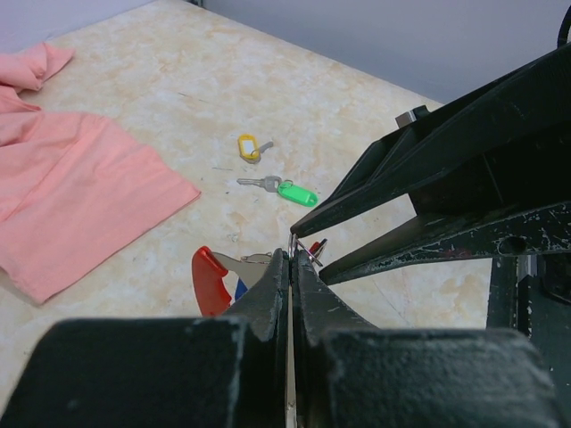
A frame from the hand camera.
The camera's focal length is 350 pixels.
Need the closer of point x=31, y=314 and point x=276, y=135 to the camera. Use a full sentence.
Between point x=31, y=314 and point x=276, y=135, the lens is nearest to point x=31, y=314.
Need the closer of point x=281, y=51 and point x=275, y=145 to the camera. Use a full sentence.
Between point x=281, y=51 and point x=275, y=145, the lens is nearest to point x=275, y=145.
Need the closer of point x=123, y=278 and point x=211, y=35 to the camera. Use a full sentence.
Between point x=123, y=278 and point x=211, y=35, the lens is nearest to point x=123, y=278.
What's the distance from my viewpoint to point x=290, y=107? Use a full sentence.
The picture puts point x=290, y=107 at a depth of 0.527 metres.
